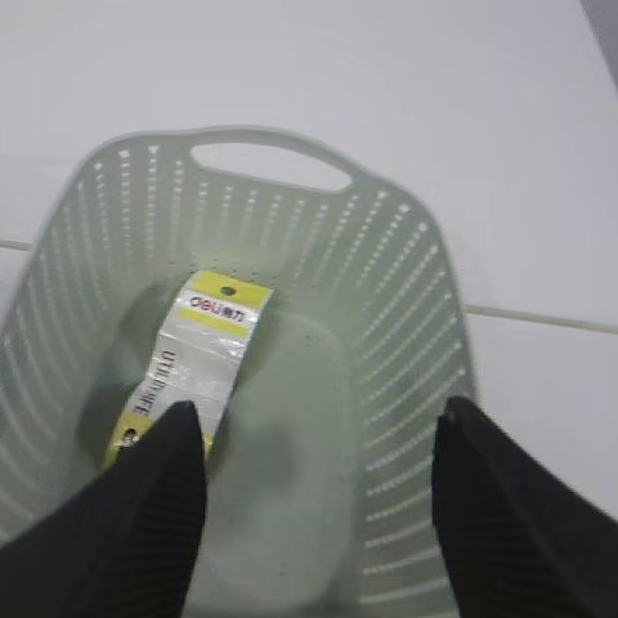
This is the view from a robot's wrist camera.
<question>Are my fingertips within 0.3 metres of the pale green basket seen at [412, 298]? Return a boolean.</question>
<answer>true</answer>
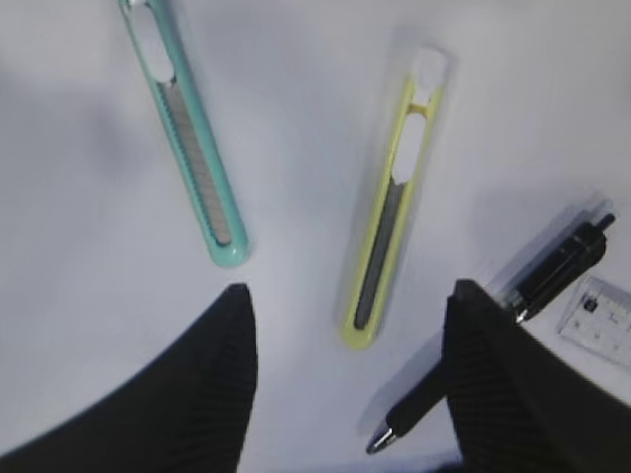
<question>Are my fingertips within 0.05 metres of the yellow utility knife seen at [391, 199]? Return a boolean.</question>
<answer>false</answer>
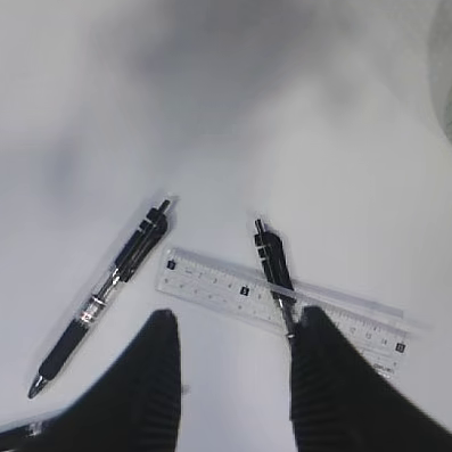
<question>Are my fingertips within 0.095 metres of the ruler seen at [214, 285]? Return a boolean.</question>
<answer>false</answer>
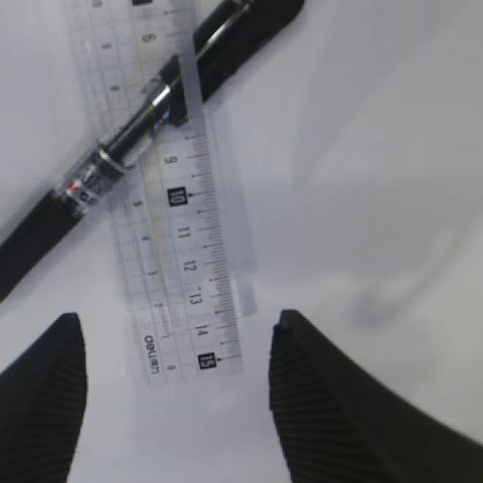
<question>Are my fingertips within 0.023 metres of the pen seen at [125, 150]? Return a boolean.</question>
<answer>false</answer>
